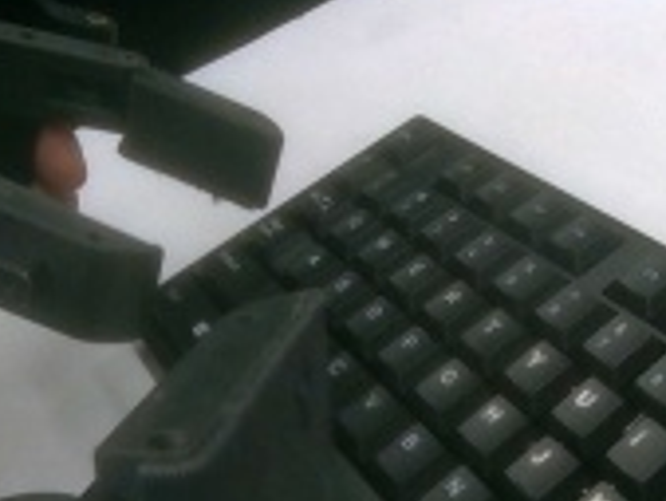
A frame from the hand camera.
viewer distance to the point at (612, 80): 0.337 m
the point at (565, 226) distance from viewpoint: 0.246 m
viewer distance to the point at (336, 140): 0.373 m
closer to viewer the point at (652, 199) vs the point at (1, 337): The point at (652, 199)
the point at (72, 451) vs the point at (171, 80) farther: The point at (72, 451)
